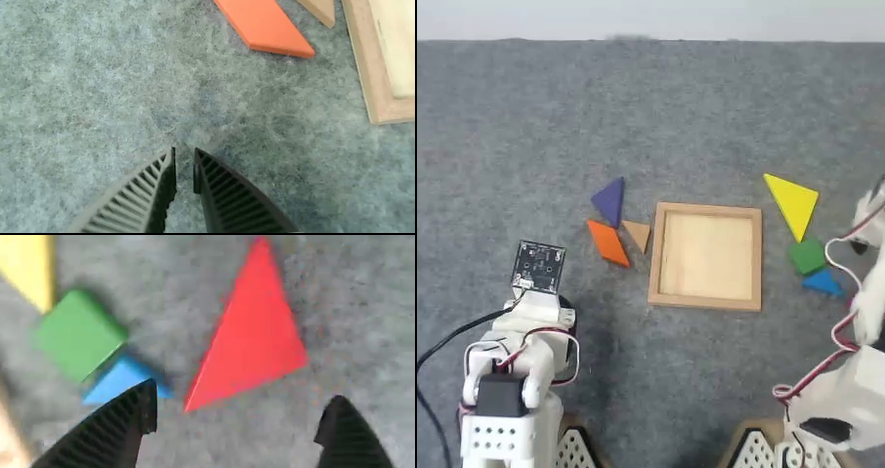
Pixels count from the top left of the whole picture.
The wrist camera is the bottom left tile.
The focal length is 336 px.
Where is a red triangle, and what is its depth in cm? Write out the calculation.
Location: (255, 334)
Edges: (218, 321), (307, 358)
Size in pixels = √((307 − 218)² + (358 − 321)²) = 96 px
Physical size ≈ 5.0 cm
Depth = focal length × physical size ÷ size in pixels = 336 × 5.0 ÷ 96 = 17.5 cm
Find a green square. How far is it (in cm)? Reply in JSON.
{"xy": [78, 334], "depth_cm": 16.7}
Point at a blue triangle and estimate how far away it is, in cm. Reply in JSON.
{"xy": [123, 382], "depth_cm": 17.4}
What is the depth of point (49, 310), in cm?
16.6
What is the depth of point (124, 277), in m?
0.166
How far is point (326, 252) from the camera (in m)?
0.160
